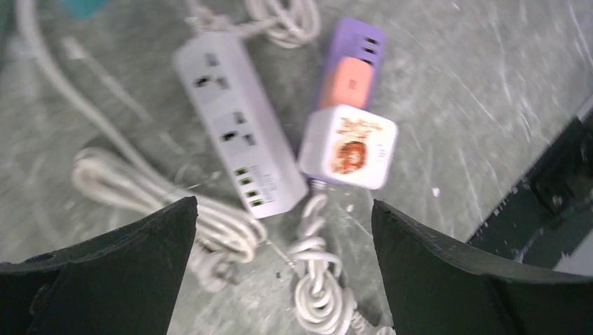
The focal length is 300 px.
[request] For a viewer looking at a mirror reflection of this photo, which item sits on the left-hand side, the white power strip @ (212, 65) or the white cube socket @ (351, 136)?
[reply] the white cube socket
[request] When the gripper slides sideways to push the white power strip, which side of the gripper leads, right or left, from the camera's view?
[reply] left
